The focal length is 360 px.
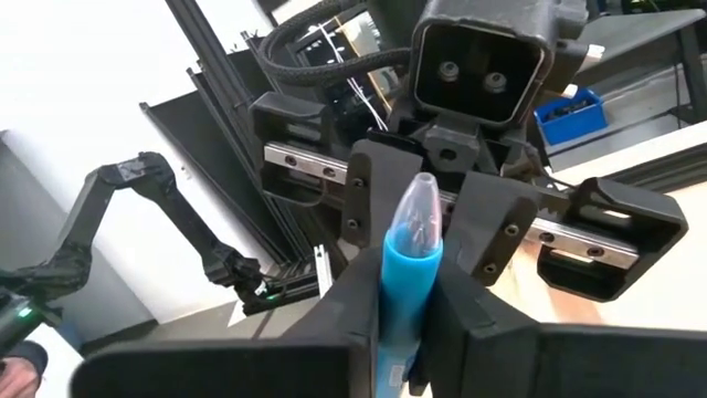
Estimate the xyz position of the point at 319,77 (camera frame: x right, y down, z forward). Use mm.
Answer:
(-19, -58, 170)

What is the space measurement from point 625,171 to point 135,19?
3284 millimetres

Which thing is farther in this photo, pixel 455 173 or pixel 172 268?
pixel 172 268

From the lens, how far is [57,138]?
2803 mm

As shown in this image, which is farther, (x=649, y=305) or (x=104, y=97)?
(x=104, y=97)

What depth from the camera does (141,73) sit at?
2.787 meters

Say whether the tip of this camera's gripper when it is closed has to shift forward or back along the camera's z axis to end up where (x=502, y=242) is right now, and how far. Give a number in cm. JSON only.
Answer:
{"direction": "forward", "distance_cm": 3.4}

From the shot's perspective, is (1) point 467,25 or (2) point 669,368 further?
(1) point 467,25

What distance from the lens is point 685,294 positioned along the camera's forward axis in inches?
14.78

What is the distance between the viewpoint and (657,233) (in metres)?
0.141

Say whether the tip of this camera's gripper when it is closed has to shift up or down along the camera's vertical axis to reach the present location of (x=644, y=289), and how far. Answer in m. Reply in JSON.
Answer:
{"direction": "down", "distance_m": 0.084}

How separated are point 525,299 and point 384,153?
1.389 feet

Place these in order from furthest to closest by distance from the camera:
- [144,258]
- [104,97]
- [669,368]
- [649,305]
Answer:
[144,258]
[104,97]
[649,305]
[669,368]

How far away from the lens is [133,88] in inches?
110.14

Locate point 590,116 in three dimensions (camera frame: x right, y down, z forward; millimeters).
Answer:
(1841, -666, 2824)

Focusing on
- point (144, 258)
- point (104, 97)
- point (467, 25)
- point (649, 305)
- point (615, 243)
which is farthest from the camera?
point (144, 258)

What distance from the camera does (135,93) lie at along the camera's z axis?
2.809 metres

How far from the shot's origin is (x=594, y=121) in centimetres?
283.5

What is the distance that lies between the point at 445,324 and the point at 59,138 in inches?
144.75

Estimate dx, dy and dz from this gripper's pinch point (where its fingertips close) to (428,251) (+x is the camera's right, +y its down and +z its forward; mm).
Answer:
(4, -7, -32)

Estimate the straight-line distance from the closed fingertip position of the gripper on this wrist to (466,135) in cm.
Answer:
7.0

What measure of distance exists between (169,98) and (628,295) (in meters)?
3.222

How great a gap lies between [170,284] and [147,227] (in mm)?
637

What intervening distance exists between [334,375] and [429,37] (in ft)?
0.428

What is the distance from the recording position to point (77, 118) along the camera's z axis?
2.781 meters

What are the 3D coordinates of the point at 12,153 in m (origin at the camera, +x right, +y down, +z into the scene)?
(-2.755, -0.373, 2.804)

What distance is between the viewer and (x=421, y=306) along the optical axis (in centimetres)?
8.3
